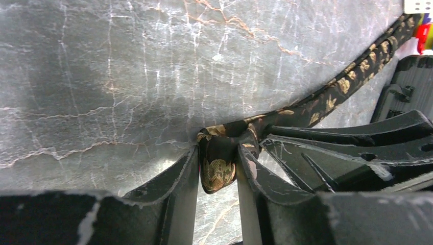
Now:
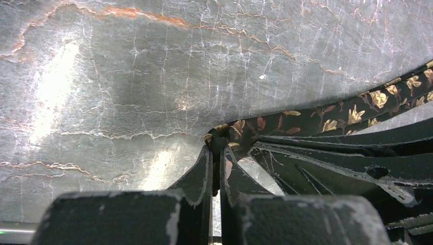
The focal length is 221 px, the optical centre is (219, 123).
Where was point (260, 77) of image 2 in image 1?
[214, 58]
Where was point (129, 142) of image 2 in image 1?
[10, 172]
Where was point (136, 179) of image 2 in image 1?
hidden
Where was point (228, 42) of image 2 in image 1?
[169, 6]
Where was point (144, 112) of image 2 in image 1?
[33, 118]
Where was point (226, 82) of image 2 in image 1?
[170, 66]
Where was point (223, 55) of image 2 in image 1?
[164, 26]
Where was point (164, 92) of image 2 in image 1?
[70, 83]
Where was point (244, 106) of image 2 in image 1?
[196, 97]
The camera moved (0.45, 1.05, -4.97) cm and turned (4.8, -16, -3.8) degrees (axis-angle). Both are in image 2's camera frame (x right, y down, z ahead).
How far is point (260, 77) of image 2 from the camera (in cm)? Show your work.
In image 1: (214, 58)
Lens distortion: small
Without the rotation = (214, 58) rotated by (-4.8, 16, 3.8) degrees = (280, 78)
Parallax in x = 280 - 260 = 20 px
Pixels from centre = 280 - 219 = 61 px
Depth = (focal length · move right - pixels from centre · move ahead) / parallax = (221 · 0.45 - 61 · (-4.97)) / 20 = (99.45 - (-303.17)) / 20 = 402.62 / 20 = 20.1 cm
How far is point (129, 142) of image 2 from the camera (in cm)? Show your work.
In image 1: (10, 172)
Lens distortion: small
Without the rotation = (10, 172) rotated by (-4.8, 16, 3.8) degrees = (99, 171)
Parallax in x = 99 - 129 = -30 px
Pixels from centre = 99 - 219 = -120 px
Depth = (focal length · move right - pixels from centre · move ahead) / parallax = (221 · 0.45 - (-120) · (-4.97)) / (-30) = (99.45 - 596.4) / (-30) = -496.95 / (-30) = 16.6 cm
